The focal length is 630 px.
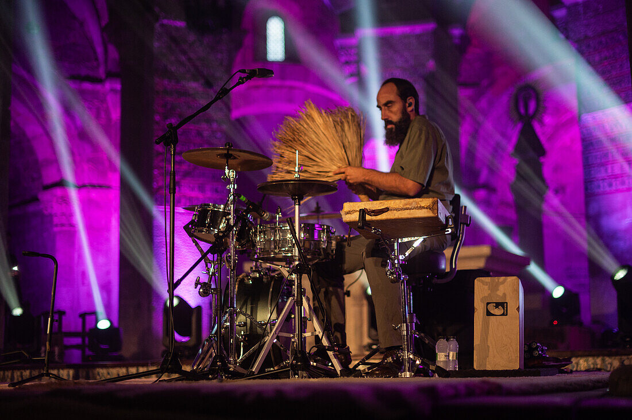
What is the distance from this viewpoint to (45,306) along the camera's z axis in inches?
469

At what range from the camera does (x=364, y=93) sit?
36.4ft

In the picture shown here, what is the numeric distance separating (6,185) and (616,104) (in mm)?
9030

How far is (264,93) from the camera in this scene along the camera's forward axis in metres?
12.6

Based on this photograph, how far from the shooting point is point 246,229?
396 centimetres

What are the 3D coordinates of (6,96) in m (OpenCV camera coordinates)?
(-3.60, -1.32, 7.36)

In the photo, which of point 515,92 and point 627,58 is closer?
point 627,58

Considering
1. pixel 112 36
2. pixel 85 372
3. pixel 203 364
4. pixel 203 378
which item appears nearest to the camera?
pixel 203 378

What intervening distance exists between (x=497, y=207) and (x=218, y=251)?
9862 mm

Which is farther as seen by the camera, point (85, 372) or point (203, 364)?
point (85, 372)

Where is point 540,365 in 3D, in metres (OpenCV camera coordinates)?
(1.33, 0.93, 3.77)

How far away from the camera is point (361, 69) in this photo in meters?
11.3

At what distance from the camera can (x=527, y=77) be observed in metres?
12.2

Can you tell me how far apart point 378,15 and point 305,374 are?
8.96m

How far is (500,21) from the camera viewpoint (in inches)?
477

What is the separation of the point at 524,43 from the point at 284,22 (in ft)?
15.3

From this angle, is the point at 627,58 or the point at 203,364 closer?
the point at 203,364

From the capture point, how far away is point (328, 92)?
40.3 ft

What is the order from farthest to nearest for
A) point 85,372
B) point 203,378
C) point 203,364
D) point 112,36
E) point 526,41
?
1. point 526,41
2. point 112,36
3. point 85,372
4. point 203,364
5. point 203,378

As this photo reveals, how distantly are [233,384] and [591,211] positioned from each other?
32.6 ft

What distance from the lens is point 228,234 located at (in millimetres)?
3719

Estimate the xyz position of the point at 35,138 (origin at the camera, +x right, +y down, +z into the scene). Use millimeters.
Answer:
(-5000, -1277, 11297)

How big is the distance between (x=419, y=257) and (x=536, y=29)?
9729mm
